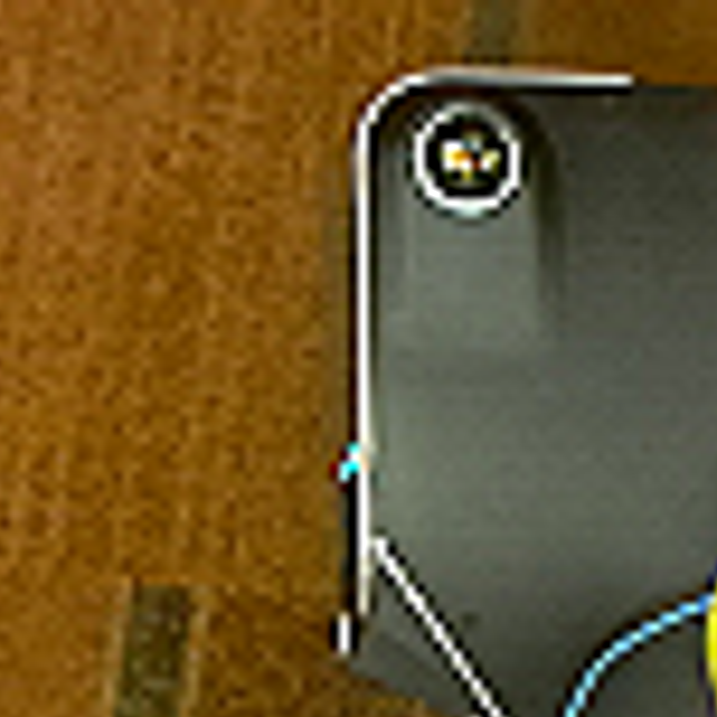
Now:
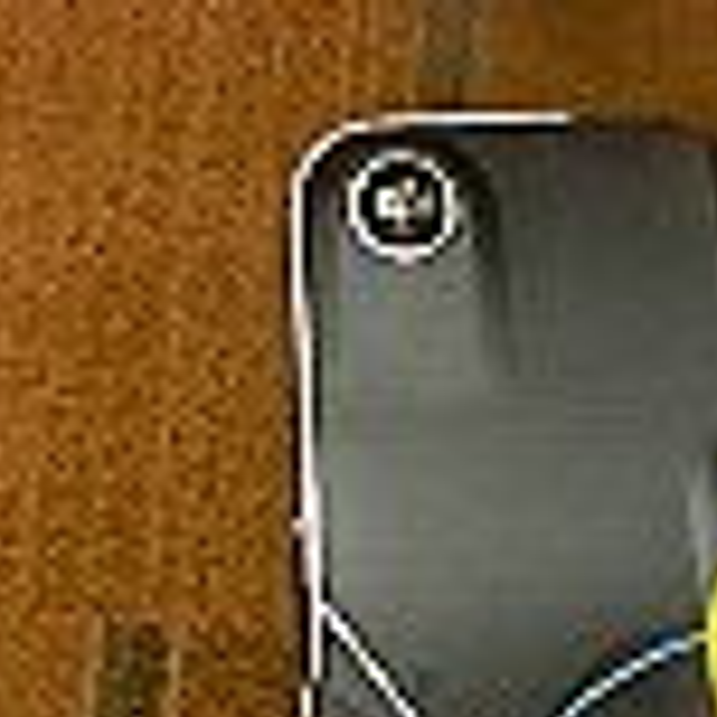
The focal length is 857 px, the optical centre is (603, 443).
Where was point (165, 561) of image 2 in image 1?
[194, 525]
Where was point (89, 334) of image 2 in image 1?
[127, 296]
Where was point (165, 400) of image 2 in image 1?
[200, 365]
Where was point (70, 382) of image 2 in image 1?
[107, 342]
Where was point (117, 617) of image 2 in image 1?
[146, 579]
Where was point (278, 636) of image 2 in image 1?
[300, 604]
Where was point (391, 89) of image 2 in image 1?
[436, 66]
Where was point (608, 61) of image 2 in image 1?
[652, 49]
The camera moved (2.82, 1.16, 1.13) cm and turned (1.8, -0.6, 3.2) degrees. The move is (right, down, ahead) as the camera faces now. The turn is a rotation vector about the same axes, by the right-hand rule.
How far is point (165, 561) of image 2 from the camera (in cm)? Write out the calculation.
Match in image 1: (194, 525)
Lens distortion: small
Without the rotation = (194, 525) rotated by (-1.8, 0.6, -3.2) degrees = (209, 574)
Disparity in x = 209 - 165 = 44 px
Pixels from centre = 209 - 603 = -394 px
Depth = (focal length * move right - pixels from centre * move ahead) / disparity = (857 * 2.82 - (-394) * 1.13) / 44 = (2416.74 - (-445.22)) / 44 = 2861.96 / 44 = 65.0 cm
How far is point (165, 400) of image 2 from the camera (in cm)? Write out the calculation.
Match in image 1: (200, 365)
Lens distortion: small
Without the rotation = (200, 365) rotated by (-1.8, 0.6, -3.2) degrees = (209, 415)
Disparity in x = 209 - 165 = 44 px
Pixels from centre = 209 - 603 = -394 px
Depth = (focal length * move right - pixels from centre * move ahead) / disparity = (857 * 2.82 - (-394) * 1.13) / 44 = (2416.74 - (-445.22)) / 44 = 2861.96 / 44 = 65.0 cm
